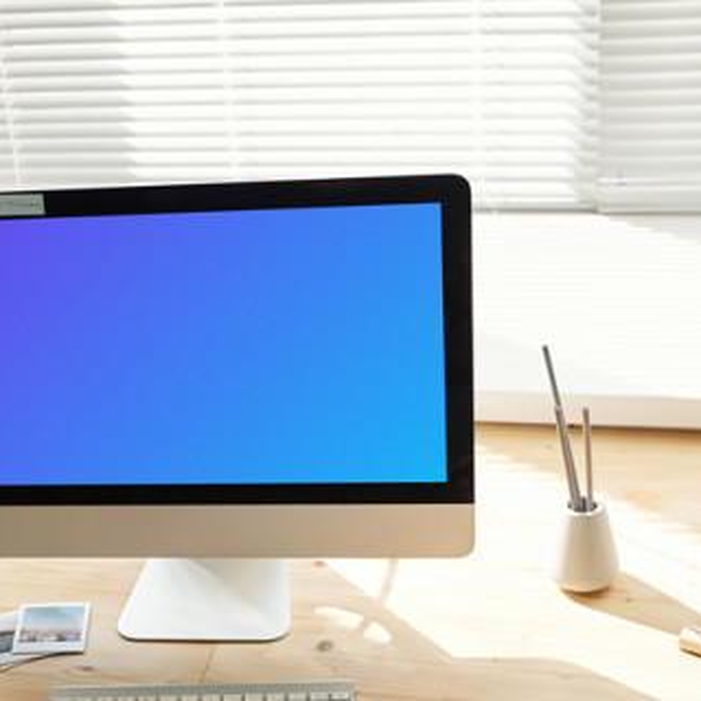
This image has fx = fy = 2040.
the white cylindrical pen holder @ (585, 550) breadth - 0.06 m.
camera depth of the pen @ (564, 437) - 1.87 m.
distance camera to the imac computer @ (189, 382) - 1.83 m.
